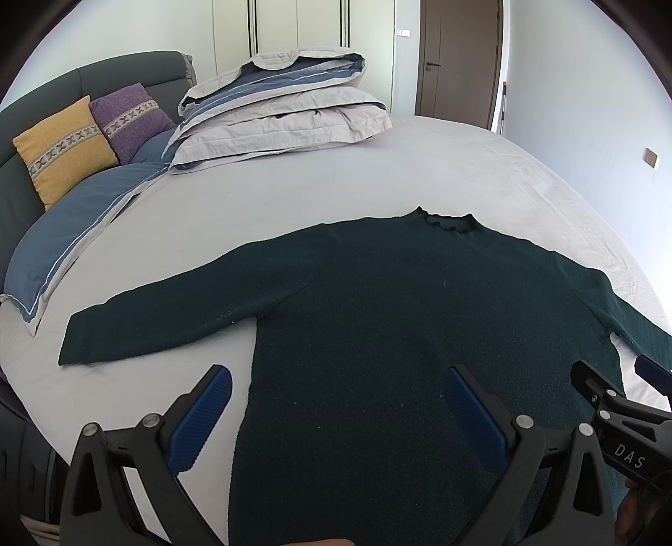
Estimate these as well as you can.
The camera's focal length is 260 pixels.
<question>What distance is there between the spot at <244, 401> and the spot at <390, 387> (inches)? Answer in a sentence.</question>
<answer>The spot at <244, 401> and the spot at <390, 387> are 5.0 inches apart.</answer>
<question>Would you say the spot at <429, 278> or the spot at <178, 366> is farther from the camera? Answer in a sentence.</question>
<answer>Of the spot at <429, 278> and the spot at <178, 366>, the one with the larger depth is the spot at <429, 278>.</answer>
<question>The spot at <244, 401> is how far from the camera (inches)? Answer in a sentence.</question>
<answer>The camera's distance to the spot at <244, 401> comes out to 7.9 inches.</answer>
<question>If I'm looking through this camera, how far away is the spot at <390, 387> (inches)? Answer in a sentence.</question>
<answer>Seen from the camera, the spot at <390, 387> lies at a depth of 7.9 inches.</answer>
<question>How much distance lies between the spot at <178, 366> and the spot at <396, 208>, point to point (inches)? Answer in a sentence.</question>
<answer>The actual distance between the spot at <178, 366> and the spot at <396, 208> is close to 15.5 inches.</answer>
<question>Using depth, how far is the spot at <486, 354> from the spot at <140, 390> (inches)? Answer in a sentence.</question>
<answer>The actual distance between the spot at <486, 354> and the spot at <140, 390> is close to 14.0 inches.</answer>
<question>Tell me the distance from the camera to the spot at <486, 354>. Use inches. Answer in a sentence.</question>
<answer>The z-distance from the camera to the spot at <486, 354> is 8.3 inches.</answer>
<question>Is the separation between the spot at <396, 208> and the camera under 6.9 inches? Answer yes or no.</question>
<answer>No</answer>
